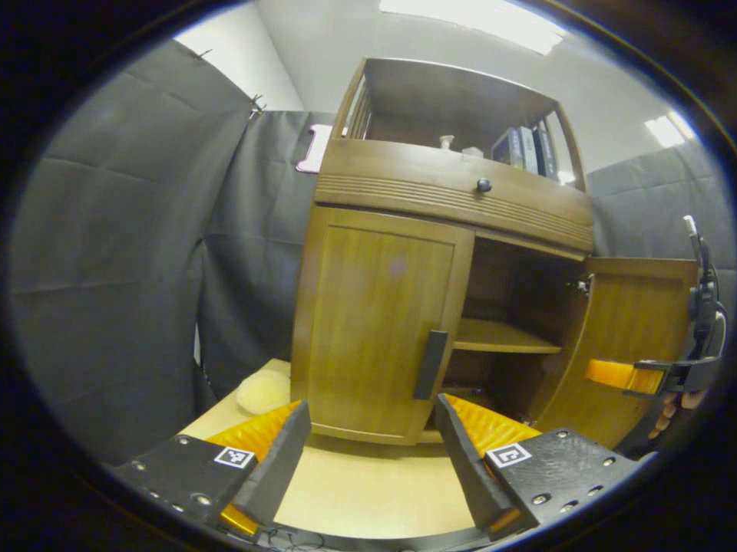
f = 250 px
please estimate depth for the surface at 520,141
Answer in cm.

55 cm

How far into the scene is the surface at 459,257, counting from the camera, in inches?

16 in

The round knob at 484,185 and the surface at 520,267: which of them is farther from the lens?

the surface at 520,267

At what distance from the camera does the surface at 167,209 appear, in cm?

67 cm

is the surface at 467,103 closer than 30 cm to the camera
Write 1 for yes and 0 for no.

0

